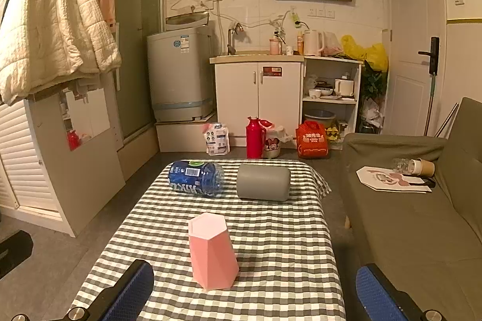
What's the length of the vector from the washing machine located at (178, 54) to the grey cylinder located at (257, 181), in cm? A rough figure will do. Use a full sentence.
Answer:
The washing machine located at (178, 54) and the grey cylinder located at (257, 181) sit about 168 cm from each other.
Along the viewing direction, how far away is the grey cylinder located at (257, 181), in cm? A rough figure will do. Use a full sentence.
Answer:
From the lens, the grey cylinder located at (257, 181) is about 47 cm away.
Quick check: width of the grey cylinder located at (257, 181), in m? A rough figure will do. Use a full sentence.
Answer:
The width across the grey cylinder located at (257, 181) works out to 0.07 m.
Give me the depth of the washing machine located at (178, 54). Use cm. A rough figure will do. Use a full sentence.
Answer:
The z-distance from the camera to the washing machine located at (178, 54) is 162 cm.
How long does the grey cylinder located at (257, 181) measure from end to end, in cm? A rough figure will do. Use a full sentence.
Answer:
Measured along its longest side, the grey cylinder located at (257, 181) is about 10 cm.
